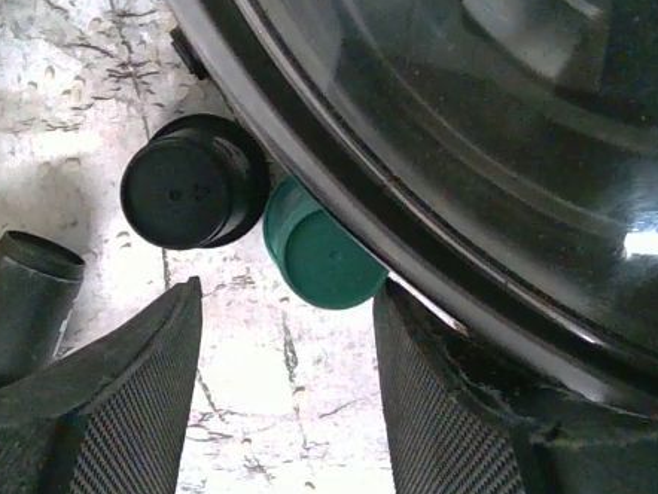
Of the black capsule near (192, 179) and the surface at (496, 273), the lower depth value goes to the surface at (496, 273).
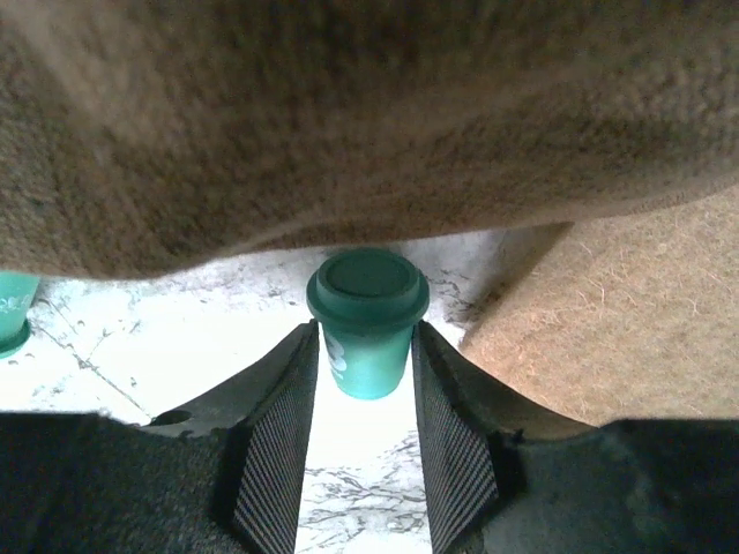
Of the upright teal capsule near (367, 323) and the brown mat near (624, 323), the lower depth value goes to the upright teal capsule.
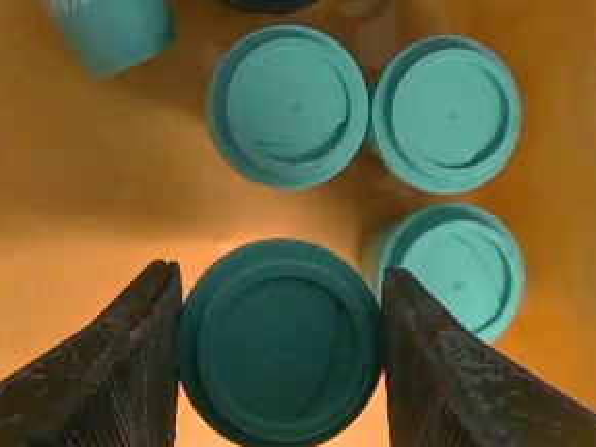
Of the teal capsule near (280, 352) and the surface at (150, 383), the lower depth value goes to the surface at (150, 383).
